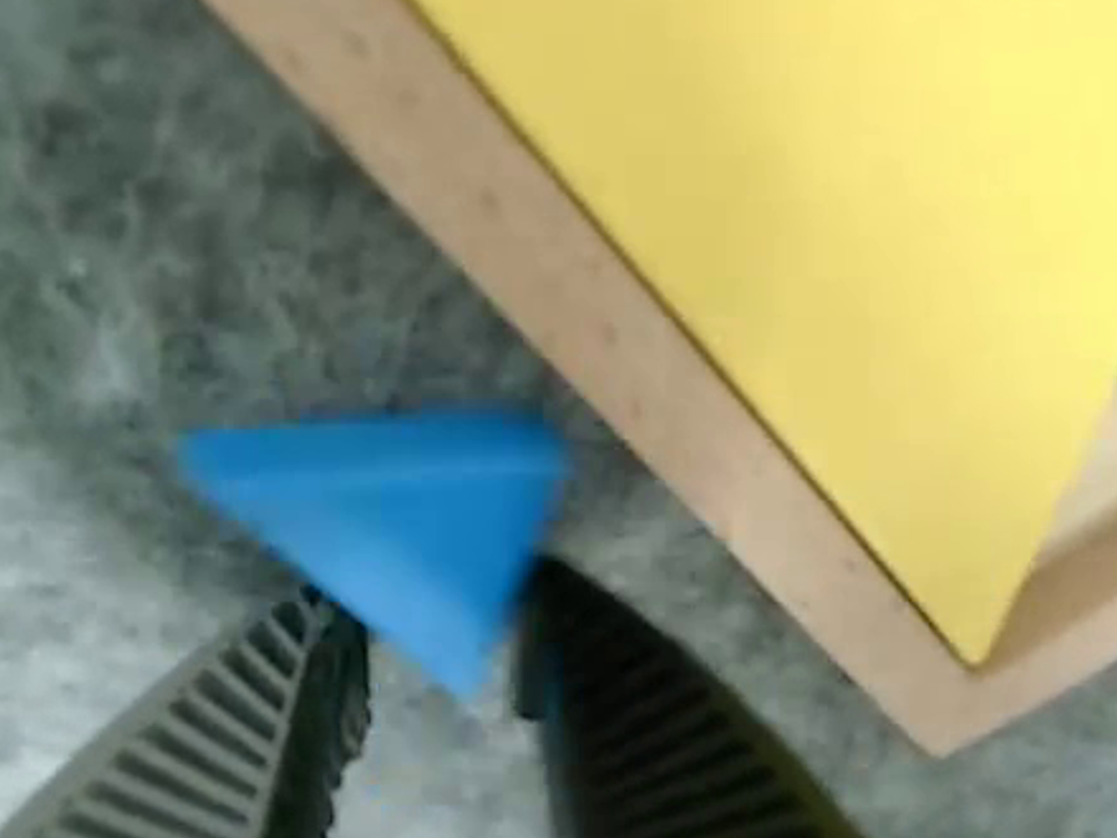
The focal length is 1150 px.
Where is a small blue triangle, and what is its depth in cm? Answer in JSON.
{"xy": [382, 519], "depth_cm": 11.6}
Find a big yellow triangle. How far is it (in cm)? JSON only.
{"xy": [833, 186], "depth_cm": 10.2}
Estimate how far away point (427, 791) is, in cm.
15.4
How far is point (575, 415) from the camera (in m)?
0.130
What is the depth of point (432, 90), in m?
0.095
